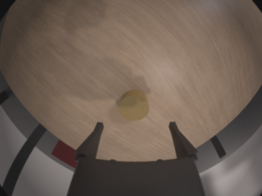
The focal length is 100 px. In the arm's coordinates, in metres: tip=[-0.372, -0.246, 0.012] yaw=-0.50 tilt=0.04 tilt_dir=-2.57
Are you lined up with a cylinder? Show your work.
Cylinder: pixel (134, 105)
Where the gripper would land: (136, 102)
Gap right in the image ~ -0.005 m
Gap up in the image ~ -0.006 m
Image right, in the arm's axes = (cos(yaw), sin(yaw)) = (cos(-0.50), sin(-0.50)) = (0.878, -0.479)
Image up, in the arm's axes = (-sin(yaw), cos(yaw)) = (0.479, 0.878)
Move = gap right * image right + gap up * image up = -0.005 * (0.878, -0.479) + (-0.006) * (0.479, 0.878) = (-0.007, -0.003) m
Goal = tip + move = (-0.372, -0.246) + (-0.007, -0.003) = (-0.379, -0.249) m
Length of the move = sqrt((-0.007)**2 + (-0.003)**2) = 0.008 m
Lined up (within 0.02 m)? 0.008 < 0.02, so yes
